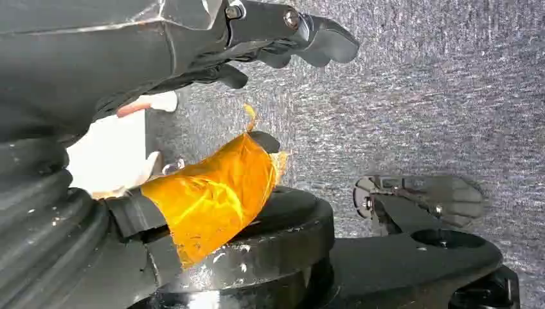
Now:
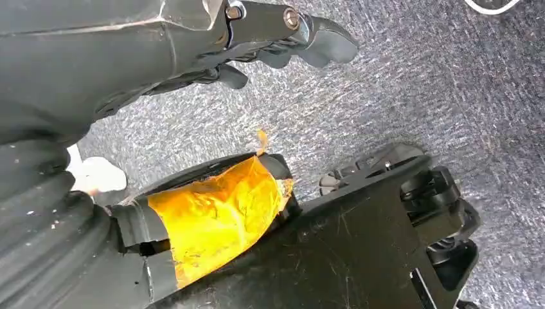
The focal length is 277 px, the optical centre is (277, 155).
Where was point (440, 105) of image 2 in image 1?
[530, 157]
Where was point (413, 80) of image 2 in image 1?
[510, 117]
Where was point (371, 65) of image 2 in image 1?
[467, 82]
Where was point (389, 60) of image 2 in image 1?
[492, 83]
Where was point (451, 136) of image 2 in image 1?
[526, 194]
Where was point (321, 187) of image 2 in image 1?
[356, 187]
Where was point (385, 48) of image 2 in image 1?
[495, 68]
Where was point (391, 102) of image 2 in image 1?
[471, 131]
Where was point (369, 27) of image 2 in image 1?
[485, 35]
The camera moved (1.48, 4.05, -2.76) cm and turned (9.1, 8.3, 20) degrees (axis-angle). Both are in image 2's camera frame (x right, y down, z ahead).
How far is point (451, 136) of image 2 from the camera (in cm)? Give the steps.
Same point in image 1: (526, 194)
Lens distortion: small
Corrected for the turn = (526, 194) rotated by (-9.1, -8.3, -20) degrees = (469, 159)
Shift in y = 159 - 136 = 23 px
Pixels from centre = 159 - 155 = 4 px
Depth = (focal length * move down - pixels from centre * move ahead) / shift = (277 * 4.05 - 4 * (-2.76)) / 23 = (1121.85 - (-11.04)) / 23 = 1132.89 / 23 = 49.3 cm
